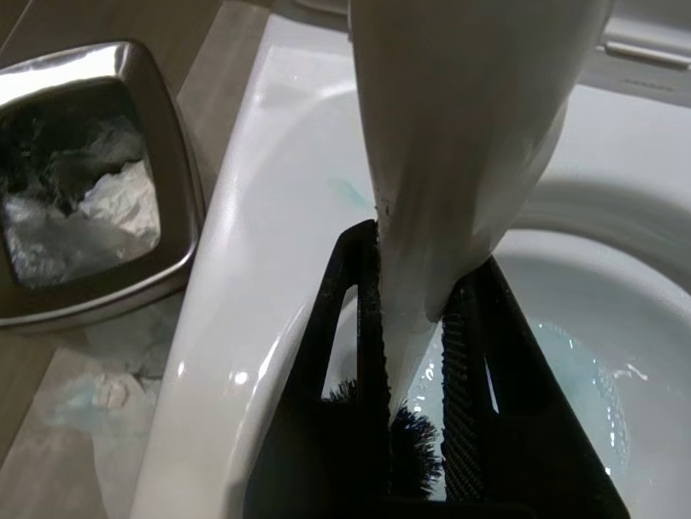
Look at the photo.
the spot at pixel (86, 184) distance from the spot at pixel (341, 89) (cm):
36.0
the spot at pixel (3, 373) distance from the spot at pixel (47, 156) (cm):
26.4
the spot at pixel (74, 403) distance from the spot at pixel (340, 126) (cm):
55.6
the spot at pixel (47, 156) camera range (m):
0.511
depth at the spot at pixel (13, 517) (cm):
62.4
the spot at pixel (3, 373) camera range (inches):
24.0
